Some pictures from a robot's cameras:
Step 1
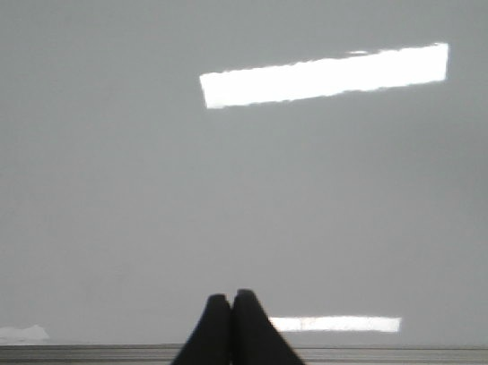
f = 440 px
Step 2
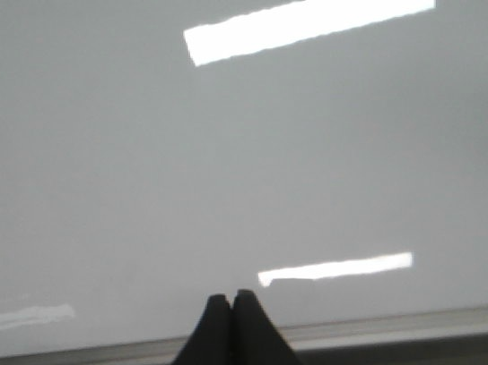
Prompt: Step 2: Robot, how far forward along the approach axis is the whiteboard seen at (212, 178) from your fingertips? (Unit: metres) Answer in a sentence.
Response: Depth-wise, along the approach, the whiteboard seen at (212, 178) lies in front of the fingers by 0.219 meters.

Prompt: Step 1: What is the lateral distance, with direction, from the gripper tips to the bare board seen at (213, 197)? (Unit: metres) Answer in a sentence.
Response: The lateral shift required before the jaws line up with the bare board seen at (213, 197) is 0.013 meters left.

